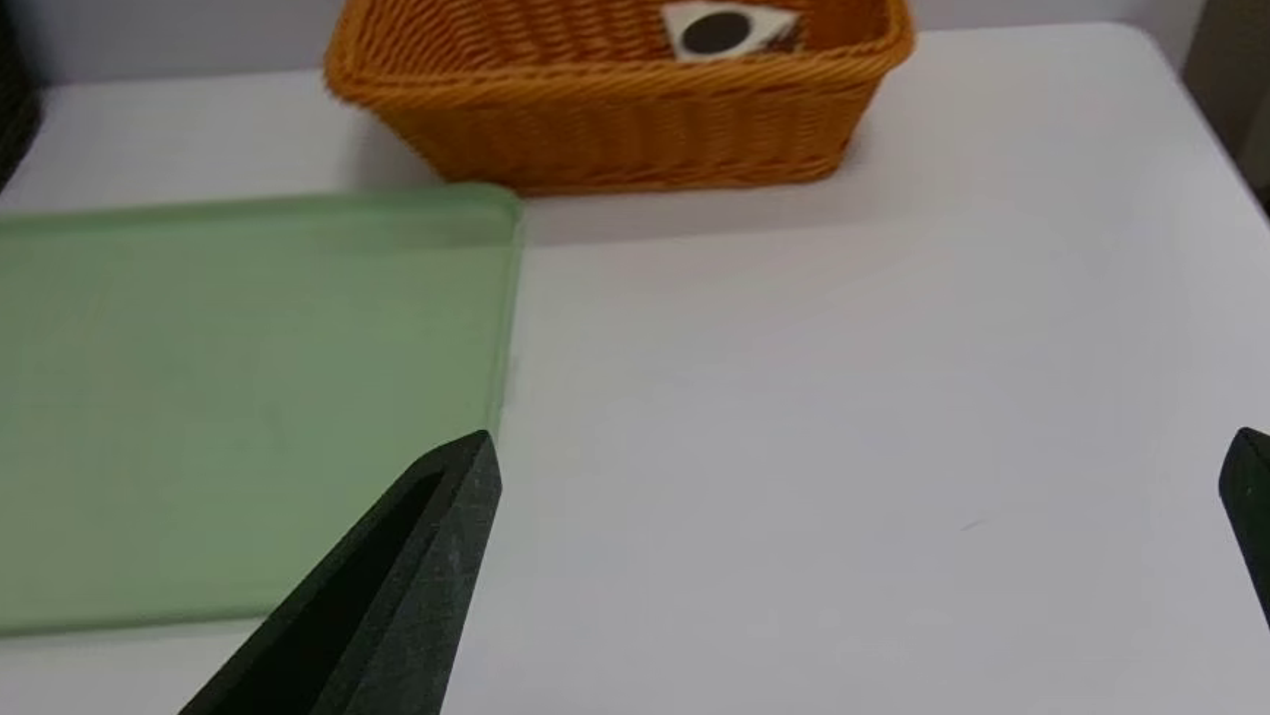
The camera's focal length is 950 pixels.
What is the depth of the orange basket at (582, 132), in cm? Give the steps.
Actual size ≈ 26.5 cm
Edges: (326, 81), (879, 81)
Size in the image = 879 − 326 = 553 px
Distance from the camera = focal length × actual size ÷ size in the image = 950 × 26.5 ÷ 553 = 45.5 cm
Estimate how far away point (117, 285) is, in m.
0.49
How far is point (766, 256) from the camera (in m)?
0.50
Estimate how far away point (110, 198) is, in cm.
54.5
